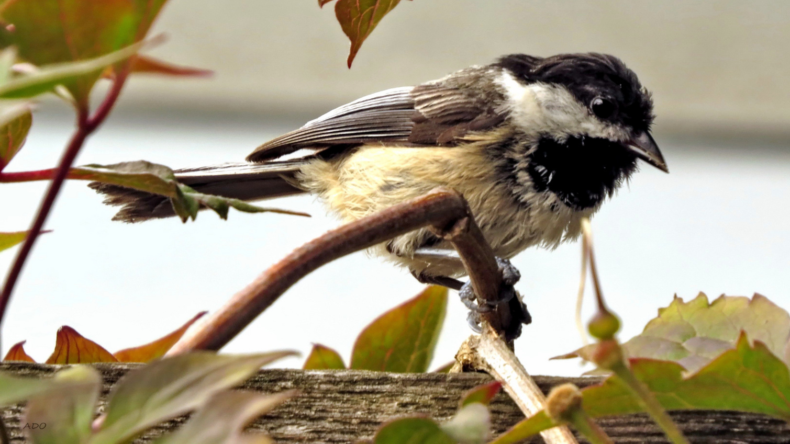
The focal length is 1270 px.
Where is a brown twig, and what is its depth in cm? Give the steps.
Pixel: (338, 248)
Edges: (168, 354), (467, 211)
Size in the image = sqrt((467 - 168)^2 + (354 - 211)^2) = 331 px
Actual size ≈ 7.0 cm
Depth = focal length * actual size / size in the image = 1270 * 7.0 / 331 = 26.9 cm
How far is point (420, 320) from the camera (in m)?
0.35
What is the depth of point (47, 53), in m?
0.24
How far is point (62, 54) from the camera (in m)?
0.24
